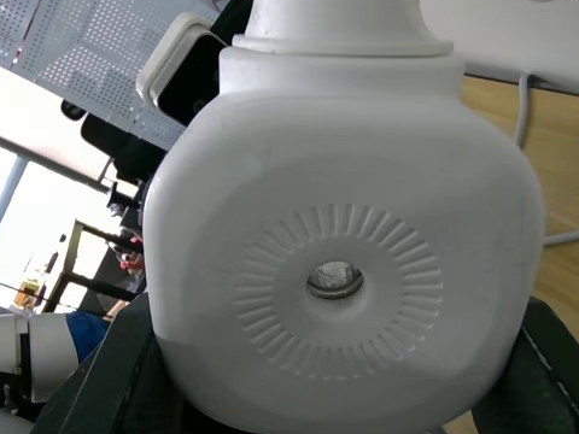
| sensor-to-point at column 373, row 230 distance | 6.6 cm |
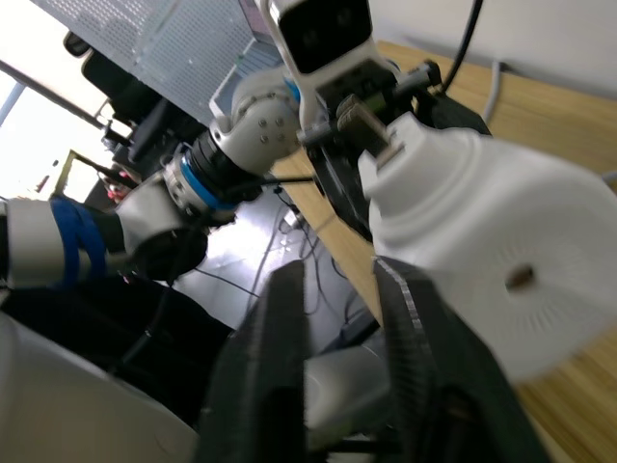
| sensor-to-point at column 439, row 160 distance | 9.9 cm |
